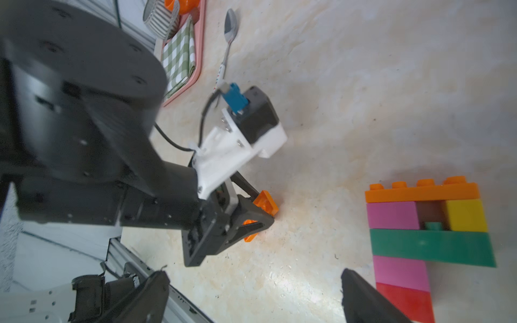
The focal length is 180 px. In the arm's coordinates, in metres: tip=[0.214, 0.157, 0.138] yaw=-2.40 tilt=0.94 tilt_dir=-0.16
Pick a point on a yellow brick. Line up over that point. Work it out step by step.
Yellow brick: at (464, 211)
Spot straight below the gripper: (334, 246)
Offset right in the image ≈ 0.092 m
Offset up in the image ≈ 0.032 m
Image right, in the arm's axes = (cos(yaw), sin(yaw)) = (cos(-2.40), sin(-2.40)) = (-0.737, -0.675)
Image up, in the arm's axes = (-sin(yaw), cos(yaw)) = (0.675, -0.737)
Move = offset right × image right + offset up × image up = 0.092 × (-0.737, -0.675) + 0.032 × (0.675, -0.737) = (-0.046, -0.086) m
Goal = tip + move = (0.214, 0.157) + (-0.046, -0.086) = (0.168, 0.071) m
Length of the move = √((-0.046)² + (-0.086)²) = 0.098 m
Lined up already (within 0.02 m)? 0.098 ≥ 0.02, so no
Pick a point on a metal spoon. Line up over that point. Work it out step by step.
Metal spoon: at (230, 21)
Spot straight below the gripper: (334, 246)
Offset right in the image ≈ -0.153 m
Offset up in the image ≈ 0.368 m
Image right, in the arm's axes = (cos(yaw), sin(yaw)) = (cos(-2.40), sin(-2.40)) = (-0.737, -0.675)
Image up, in the arm's axes = (-sin(yaw), cos(yaw)) = (0.675, -0.737)
Move = offset right × image right + offset up × image up = -0.153 × (-0.737, -0.675) + 0.368 × (0.675, -0.737) = (0.361, -0.168) m
Goal = tip + move = (0.214, 0.157) + (0.361, -0.168) = (0.575, -0.011) m
Length of the move = √(0.361² + (-0.168)²) = 0.398 m
Lined up already (within 0.02 m)? 0.398 ≥ 0.02, so no
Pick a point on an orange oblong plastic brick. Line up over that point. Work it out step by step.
Orange oblong plastic brick: at (455, 190)
Spot straight below the gripper: (334, 246)
Offset right in the image ≈ 0.091 m
Offset up in the image ≈ 0.046 m
Image right, in the arm's axes = (cos(yaw), sin(yaw)) = (cos(-2.40), sin(-2.40)) = (-0.737, -0.675)
Image up, in the arm's axes = (-sin(yaw), cos(yaw)) = (0.675, -0.737)
Move = offset right × image right + offset up × image up = 0.091 × (-0.737, -0.675) + 0.046 × (0.675, -0.737) = (-0.036, -0.095) m
Goal = tip + move = (0.214, 0.157) + (-0.036, -0.095) = (0.178, 0.062) m
Length of the move = √((-0.036)² + (-0.095)²) = 0.102 m
Lined up already (within 0.02 m)? 0.102 ≥ 0.02, so no
